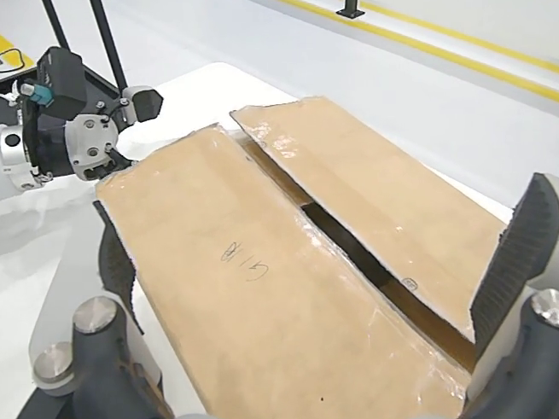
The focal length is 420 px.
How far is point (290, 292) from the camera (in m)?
0.257
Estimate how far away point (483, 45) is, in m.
2.313
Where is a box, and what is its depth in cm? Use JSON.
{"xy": [309, 270], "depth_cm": 26.6}
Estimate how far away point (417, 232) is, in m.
0.291
